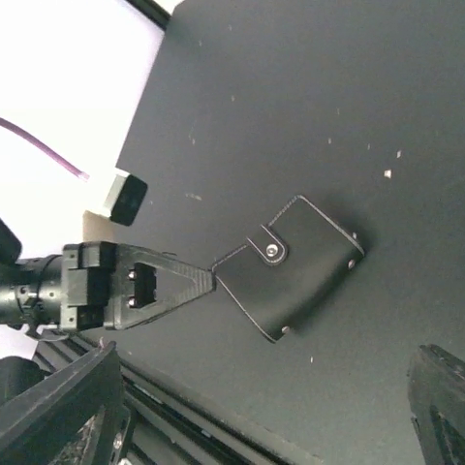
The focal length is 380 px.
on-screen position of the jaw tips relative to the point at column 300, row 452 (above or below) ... above
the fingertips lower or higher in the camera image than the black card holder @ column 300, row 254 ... lower
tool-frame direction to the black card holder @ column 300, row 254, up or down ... down
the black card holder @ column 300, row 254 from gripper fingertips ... 8.2 inches
